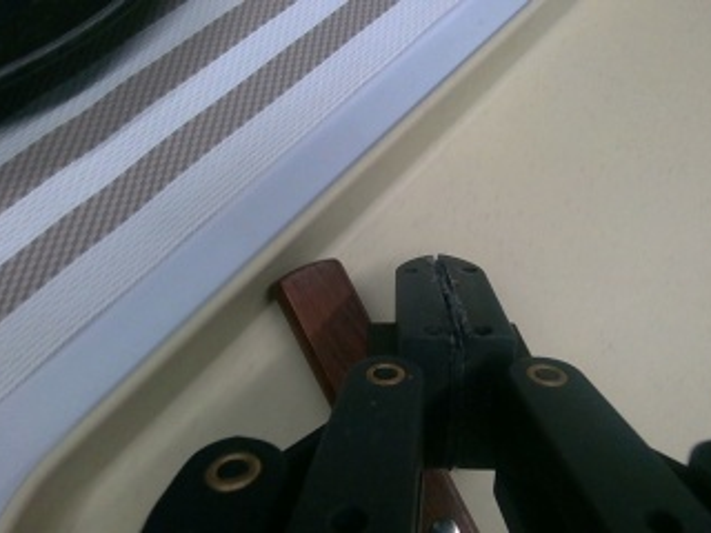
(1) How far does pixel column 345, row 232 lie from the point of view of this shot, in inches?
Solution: 4.9in.
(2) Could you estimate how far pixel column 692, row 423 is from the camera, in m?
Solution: Roughly 0.112m.
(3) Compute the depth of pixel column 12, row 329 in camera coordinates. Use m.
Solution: I'd say 0.115m.
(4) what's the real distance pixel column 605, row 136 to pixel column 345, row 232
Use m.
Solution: About 0.085m.
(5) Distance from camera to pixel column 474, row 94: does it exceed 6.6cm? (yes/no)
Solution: yes
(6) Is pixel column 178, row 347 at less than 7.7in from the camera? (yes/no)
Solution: yes
